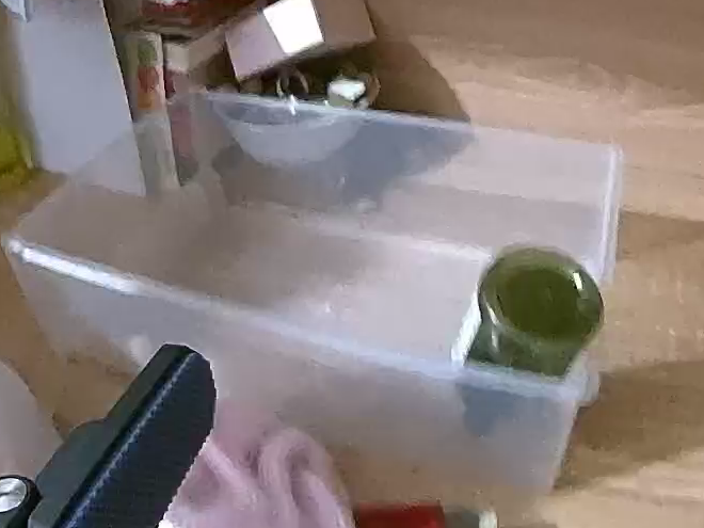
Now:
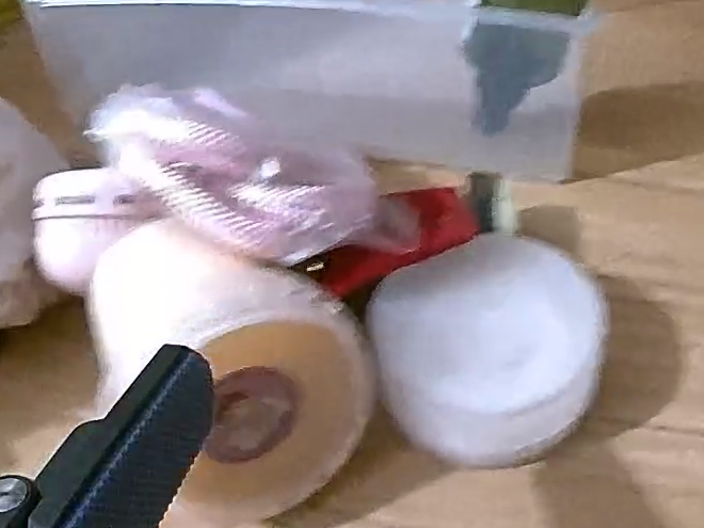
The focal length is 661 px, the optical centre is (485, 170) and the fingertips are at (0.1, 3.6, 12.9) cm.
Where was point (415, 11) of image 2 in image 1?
[403, 361]
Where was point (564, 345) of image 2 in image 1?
out of view
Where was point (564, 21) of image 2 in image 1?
[556, 384]
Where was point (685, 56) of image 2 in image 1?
[685, 321]
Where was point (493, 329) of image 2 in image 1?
out of view
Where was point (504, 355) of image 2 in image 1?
out of view
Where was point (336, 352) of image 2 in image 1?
out of view
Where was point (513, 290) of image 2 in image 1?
out of view
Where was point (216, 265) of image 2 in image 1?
out of view
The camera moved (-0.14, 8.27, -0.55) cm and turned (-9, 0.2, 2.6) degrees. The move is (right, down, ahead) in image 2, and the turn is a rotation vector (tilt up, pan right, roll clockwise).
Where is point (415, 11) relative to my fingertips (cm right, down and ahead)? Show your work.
In image 1: (403, 361)
Lens distortion: small
Corrected for the turn = (403, 361) rotated by (9, -0.2, -2.6) degrees = (409, 256)
Disparity in y = 256 - 11 = 245 px
Pixels from centre = 256 - 170 = 86 px
Depth = (focal length * move down - pixels from centre * move ahead) / disparity = (661 * 8.27 - 86 * (-0.55)) / 245 = (5466.47 - (-47.3)) / 245 = 5513.77 / 245 = 22.5 cm
Right of the camera ≈ -2.5 cm
Down from the camera ≈ -5.6 cm
Offset = (right, down, depth) - fingertips = (-2.5, -5.6, 22.5) - (0.1, 3.6, 12.9) = (-2.6, -9.2, 9.6) cm
Is that point where the fingertips would close? no
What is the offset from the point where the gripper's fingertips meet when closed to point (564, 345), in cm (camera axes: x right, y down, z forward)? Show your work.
In image 1: out of view, so can't triangulate
Depth by eye ≈ 16.8 cm
Right of the camera ≈ 2.1 cm
Down from the camera ≈ 4.6 cm
Offset = (right, down, depth) - fingertips = (2.1, 4.6, 16.8) - (0.1, 3.6, 12.9) = (2.0, 1.0, 3.9) cm
Is that point where the fingertips would close? no
